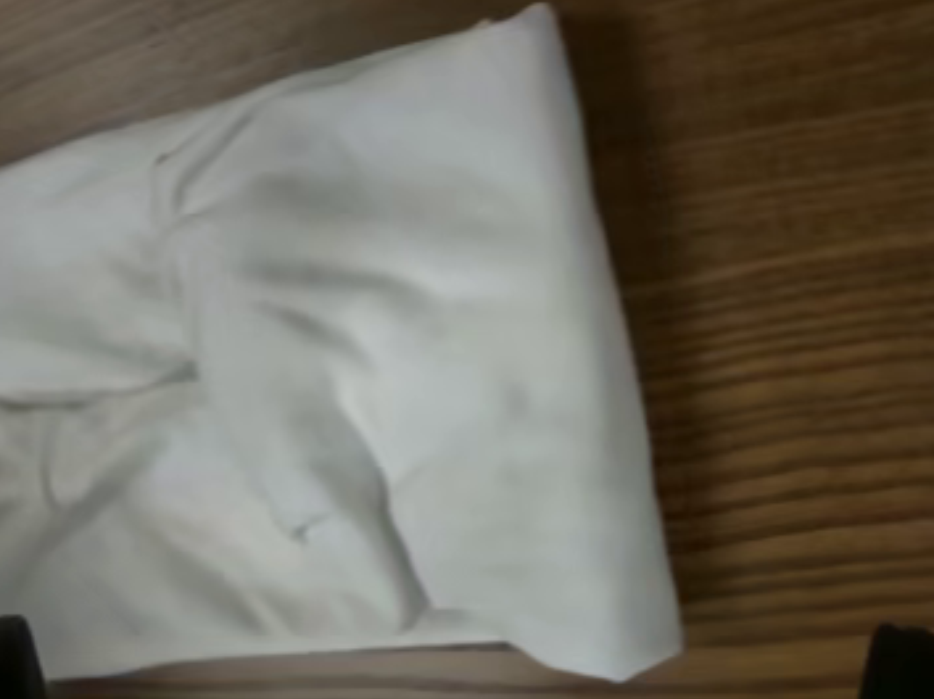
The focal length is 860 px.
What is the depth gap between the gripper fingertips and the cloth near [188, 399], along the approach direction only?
About 15.6 centimeters
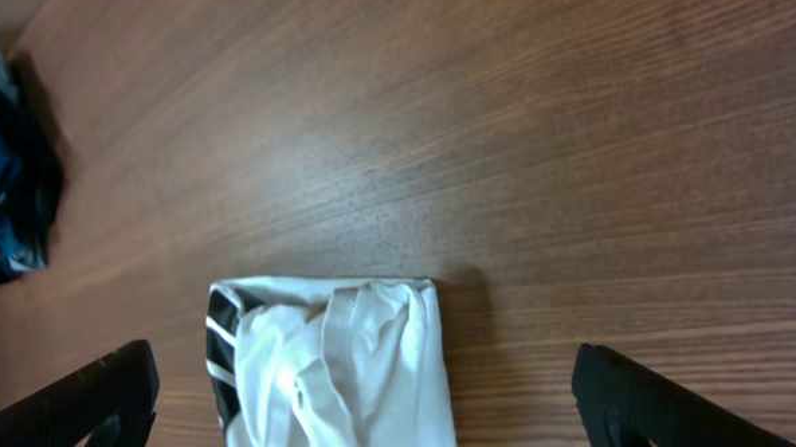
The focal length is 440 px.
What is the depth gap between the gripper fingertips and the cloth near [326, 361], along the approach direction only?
About 11.9 centimeters
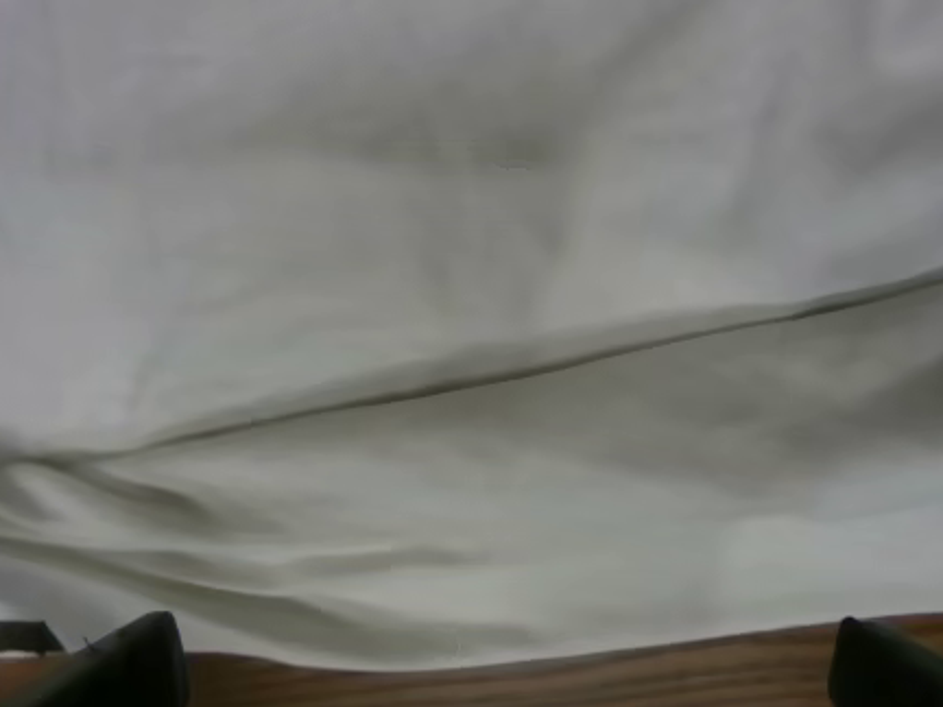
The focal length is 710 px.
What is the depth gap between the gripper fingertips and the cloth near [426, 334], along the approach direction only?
About 10.3 centimeters
